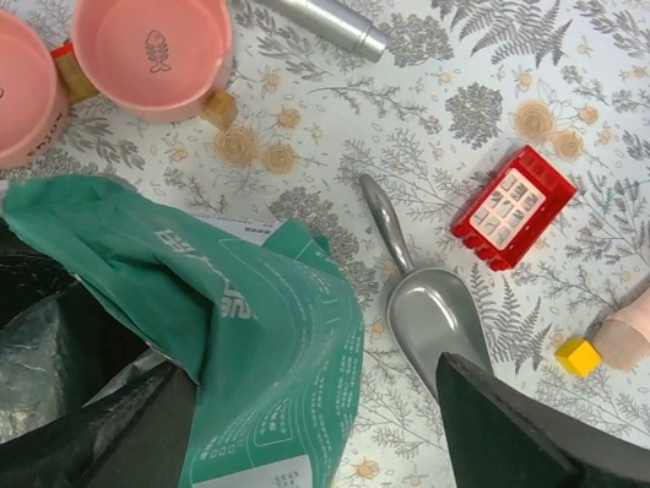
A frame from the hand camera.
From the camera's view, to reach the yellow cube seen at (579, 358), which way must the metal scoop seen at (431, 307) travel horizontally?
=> right
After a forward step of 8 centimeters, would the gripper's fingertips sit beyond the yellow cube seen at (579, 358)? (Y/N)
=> N
